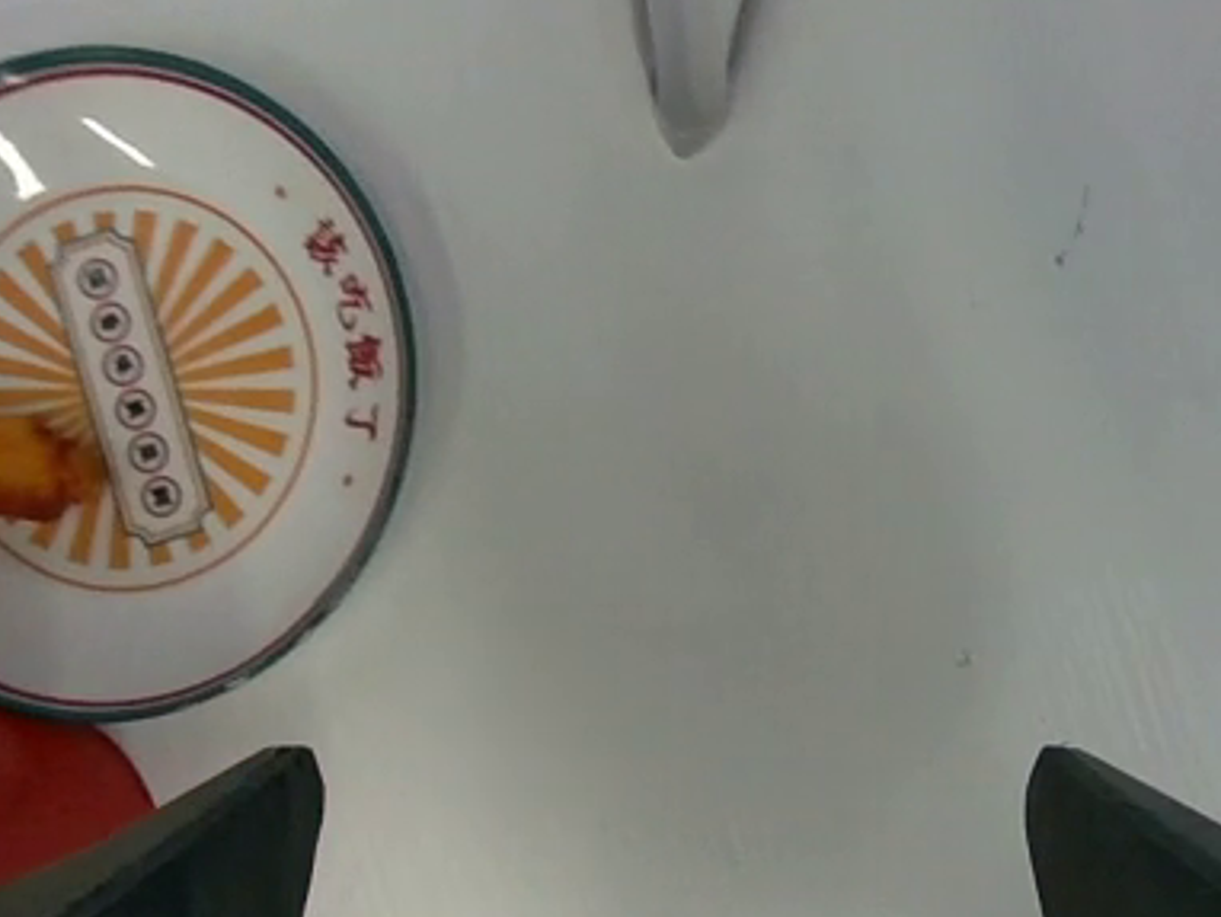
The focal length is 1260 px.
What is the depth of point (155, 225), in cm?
38.0
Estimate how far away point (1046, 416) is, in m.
0.368
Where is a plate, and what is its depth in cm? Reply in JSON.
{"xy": [100, 238], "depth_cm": 38.2}
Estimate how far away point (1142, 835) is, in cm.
11.5
